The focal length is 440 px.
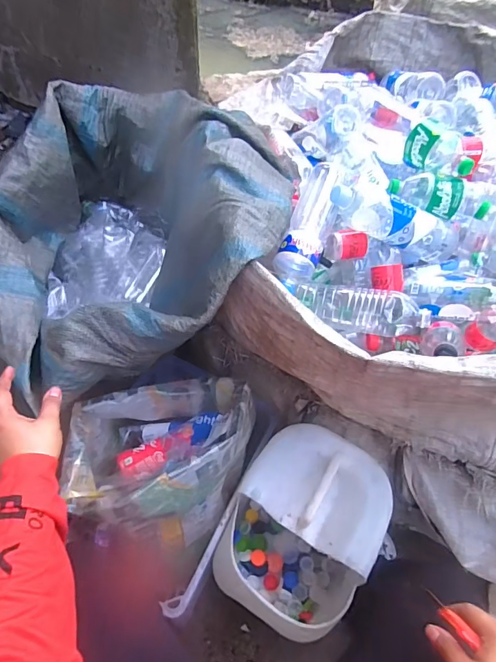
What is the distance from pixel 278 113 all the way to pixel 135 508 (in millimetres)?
975

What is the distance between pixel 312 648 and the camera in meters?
0.881

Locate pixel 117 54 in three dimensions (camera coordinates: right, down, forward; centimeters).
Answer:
(-42.7, -90.7, 142.7)

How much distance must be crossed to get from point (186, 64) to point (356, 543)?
1.379 m

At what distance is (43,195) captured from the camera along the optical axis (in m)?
0.774

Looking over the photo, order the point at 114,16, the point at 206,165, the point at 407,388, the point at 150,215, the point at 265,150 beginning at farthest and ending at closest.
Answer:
the point at 114,16 > the point at 150,215 > the point at 265,150 > the point at 206,165 > the point at 407,388

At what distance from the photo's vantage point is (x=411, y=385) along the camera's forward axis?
543mm

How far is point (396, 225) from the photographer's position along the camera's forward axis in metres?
0.738

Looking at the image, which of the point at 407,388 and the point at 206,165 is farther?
the point at 206,165

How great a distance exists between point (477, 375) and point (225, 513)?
0.503 meters

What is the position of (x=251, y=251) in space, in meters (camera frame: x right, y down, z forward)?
(0.004, -0.101, 0.554)

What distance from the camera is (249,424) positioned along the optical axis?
74.5 cm

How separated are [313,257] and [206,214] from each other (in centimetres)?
21.4

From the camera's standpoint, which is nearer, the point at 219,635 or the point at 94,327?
the point at 94,327

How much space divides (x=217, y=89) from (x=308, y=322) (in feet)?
5.858

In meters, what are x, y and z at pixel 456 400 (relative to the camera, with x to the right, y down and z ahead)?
(0.274, 0.091, 0.571)

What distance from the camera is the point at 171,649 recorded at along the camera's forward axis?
0.836 m

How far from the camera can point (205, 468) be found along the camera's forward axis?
25.64 inches

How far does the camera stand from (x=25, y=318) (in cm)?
64.9

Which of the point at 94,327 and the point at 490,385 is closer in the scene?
the point at 490,385

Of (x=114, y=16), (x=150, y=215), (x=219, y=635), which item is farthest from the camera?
(x=114, y=16)

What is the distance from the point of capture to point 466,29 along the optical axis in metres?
1.058

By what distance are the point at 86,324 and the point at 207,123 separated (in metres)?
0.392
